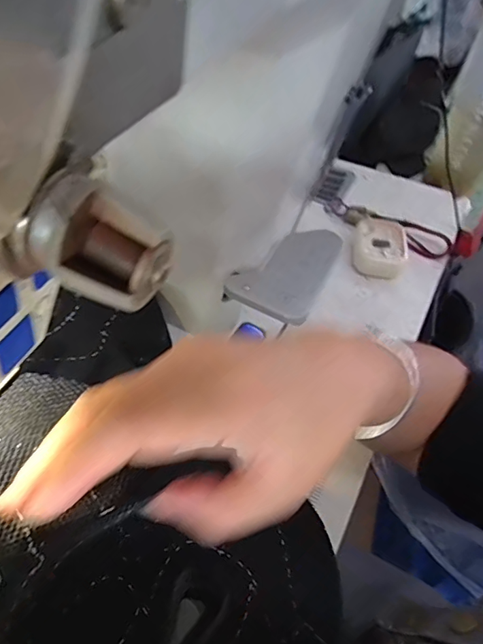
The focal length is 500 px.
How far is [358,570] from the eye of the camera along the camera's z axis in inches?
18.42

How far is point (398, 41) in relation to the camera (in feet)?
2.539

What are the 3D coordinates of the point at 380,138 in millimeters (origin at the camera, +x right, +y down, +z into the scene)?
(195, -257, 775)

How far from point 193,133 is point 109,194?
253 millimetres

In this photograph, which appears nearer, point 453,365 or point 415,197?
point 453,365

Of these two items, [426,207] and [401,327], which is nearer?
[401,327]

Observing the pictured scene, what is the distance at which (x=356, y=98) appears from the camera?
1.341 ft

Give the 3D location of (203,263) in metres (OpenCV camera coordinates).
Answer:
(-0.032, -0.046, 0.404)

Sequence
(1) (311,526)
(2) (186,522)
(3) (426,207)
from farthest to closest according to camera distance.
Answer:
(3) (426,207)
(1) (311,526)
(2) (186,522)

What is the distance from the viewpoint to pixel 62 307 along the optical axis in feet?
1.306

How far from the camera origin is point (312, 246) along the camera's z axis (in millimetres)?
441

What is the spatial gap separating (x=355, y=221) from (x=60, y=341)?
375 millimetres

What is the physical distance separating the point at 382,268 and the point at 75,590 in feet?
1.412

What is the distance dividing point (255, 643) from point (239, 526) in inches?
5.73

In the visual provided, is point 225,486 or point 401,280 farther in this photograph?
point 401,280

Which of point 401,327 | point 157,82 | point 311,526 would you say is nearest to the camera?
point 157,82

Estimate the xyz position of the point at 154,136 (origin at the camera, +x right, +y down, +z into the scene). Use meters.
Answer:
(-0.058, -0.118, 0.336)

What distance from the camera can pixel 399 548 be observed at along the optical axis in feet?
2.899

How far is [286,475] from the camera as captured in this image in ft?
0.604

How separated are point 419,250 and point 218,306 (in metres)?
0.270

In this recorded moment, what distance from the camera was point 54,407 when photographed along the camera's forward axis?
0.692 feet

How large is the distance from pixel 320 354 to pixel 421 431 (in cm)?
12.7

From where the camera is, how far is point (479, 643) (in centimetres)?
25.5
